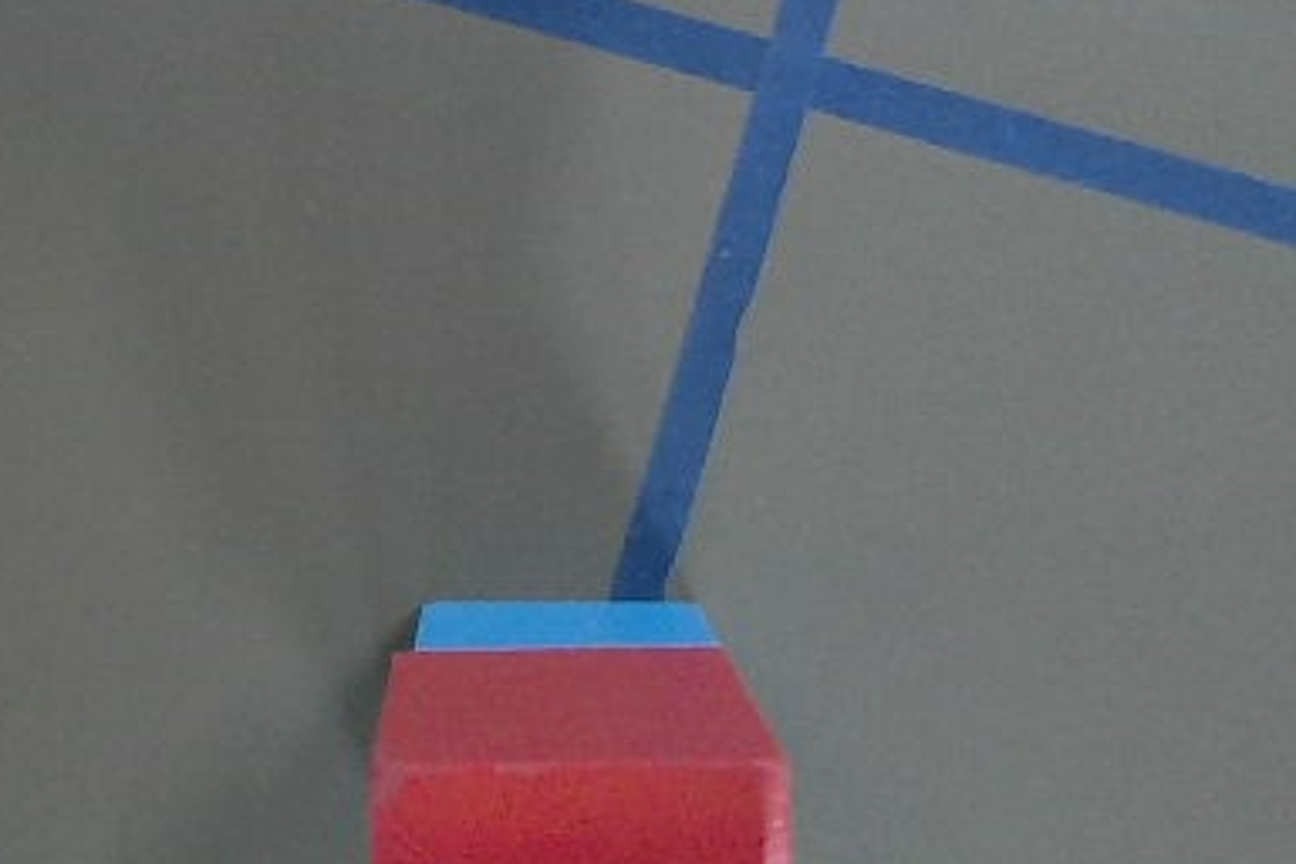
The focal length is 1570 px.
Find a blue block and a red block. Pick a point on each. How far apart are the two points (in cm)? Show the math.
Blue block: at (457, 626), depth ~ 26.8 cm
Red block: at (599, 761), depth ~ 19.8 cm
Offset in the image plane ~ 1.9 cm
Depth offset = 26.8 - 19.8 = 7.0 cm
Straight-line distance = sqrt(offset in the image plane**2 + depth offset**2) = sqrt(1.9**2 + 7.0**2) = 7.3 cm
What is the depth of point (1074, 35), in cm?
27.8
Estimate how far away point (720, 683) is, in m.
0.23
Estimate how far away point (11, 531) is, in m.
0.28
